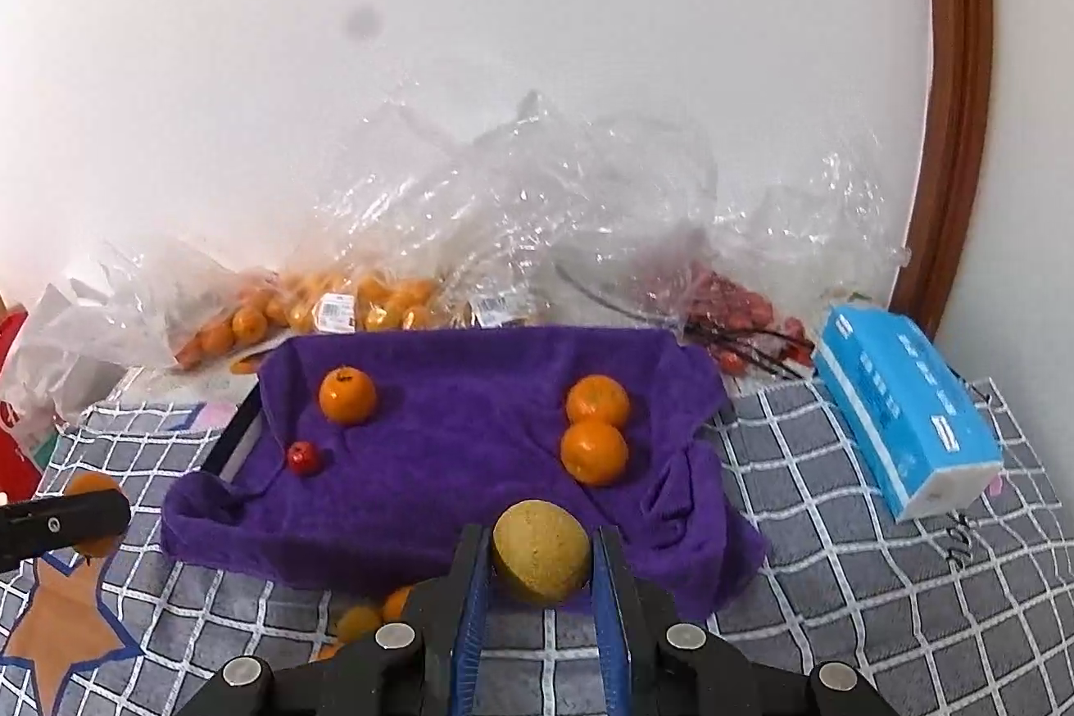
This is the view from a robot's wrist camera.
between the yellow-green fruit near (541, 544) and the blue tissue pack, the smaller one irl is the yellow-green fruit.
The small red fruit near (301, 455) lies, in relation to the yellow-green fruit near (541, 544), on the left side of it in the image.
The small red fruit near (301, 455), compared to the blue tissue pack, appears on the left side in the image.
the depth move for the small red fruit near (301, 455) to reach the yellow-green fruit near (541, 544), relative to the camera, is closer
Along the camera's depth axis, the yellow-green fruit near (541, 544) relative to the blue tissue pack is closer.
